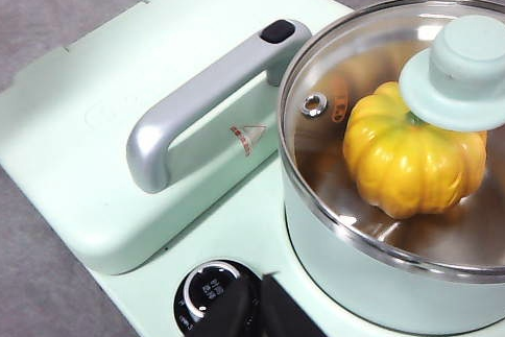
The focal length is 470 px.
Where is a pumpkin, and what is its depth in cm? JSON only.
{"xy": [412, 167], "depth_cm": 25.1}
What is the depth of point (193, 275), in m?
0.255
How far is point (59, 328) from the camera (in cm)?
32.4
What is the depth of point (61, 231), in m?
0.274
